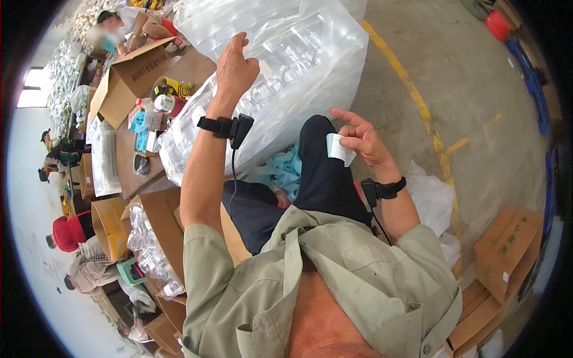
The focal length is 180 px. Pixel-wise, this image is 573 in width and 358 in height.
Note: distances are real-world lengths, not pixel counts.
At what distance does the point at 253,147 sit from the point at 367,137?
0.276 meters

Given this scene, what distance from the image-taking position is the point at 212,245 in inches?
10.24

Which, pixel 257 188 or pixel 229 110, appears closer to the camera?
pixel 229 110

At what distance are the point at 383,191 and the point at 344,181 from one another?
0.526 feet

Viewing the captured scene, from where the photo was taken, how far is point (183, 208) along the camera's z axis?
0.970 feet

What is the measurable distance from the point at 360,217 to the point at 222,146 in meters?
0.470

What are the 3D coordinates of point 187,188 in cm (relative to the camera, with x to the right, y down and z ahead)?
(-18.0, 2.3, 29.0)

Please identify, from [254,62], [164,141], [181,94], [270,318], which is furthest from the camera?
[181,94]

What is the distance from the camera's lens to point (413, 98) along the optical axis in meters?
0.876

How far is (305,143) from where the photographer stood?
588mm

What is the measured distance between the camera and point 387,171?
374 millimetres

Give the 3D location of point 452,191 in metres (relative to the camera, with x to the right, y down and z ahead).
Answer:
(0.901, 0.088, 0.702)

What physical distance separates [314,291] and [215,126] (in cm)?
30.5

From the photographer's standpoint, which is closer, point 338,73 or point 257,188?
point 338,73

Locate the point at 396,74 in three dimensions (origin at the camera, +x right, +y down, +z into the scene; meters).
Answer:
(0.686, -0.646, 0.891)

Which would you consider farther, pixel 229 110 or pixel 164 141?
pixel 164 141

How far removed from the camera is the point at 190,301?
0.195 meters

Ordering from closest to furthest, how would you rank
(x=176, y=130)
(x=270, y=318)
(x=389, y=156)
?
1. (x=270, y=318)
2. (x=389, y=156)
3. (x=176, y=130)

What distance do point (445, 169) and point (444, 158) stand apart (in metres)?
0.072

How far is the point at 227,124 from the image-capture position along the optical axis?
30.4 centimetres

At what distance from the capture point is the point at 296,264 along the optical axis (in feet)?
0.762

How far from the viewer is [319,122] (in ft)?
1.874

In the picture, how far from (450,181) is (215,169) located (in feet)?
4.203
